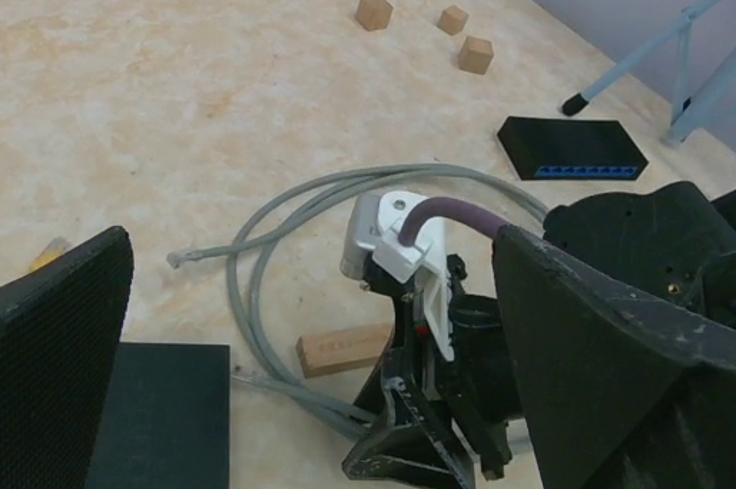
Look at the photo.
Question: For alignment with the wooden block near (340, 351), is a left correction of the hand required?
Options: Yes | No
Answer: No

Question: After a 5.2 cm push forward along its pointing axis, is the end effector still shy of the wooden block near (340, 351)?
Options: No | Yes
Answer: Yes

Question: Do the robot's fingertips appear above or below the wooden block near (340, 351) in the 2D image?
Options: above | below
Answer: above

